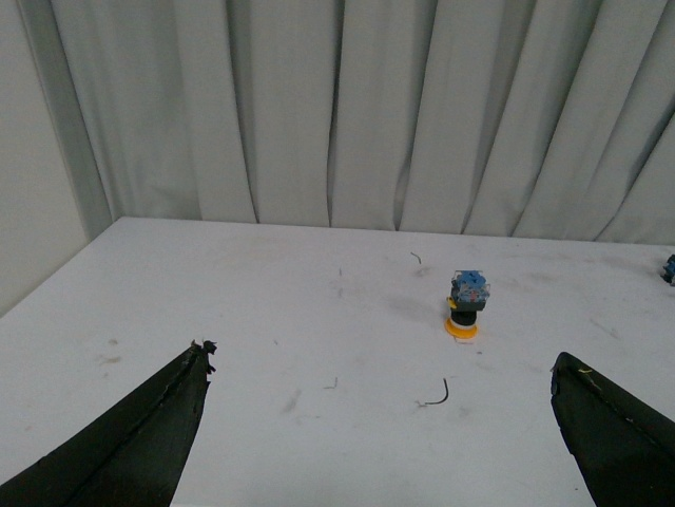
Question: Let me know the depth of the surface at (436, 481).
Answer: 34.4 cm

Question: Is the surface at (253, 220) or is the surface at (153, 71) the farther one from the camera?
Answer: the surface at (253, 220)

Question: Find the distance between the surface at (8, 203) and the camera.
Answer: 50.5 cm

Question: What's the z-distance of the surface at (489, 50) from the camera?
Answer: 53.6 cm

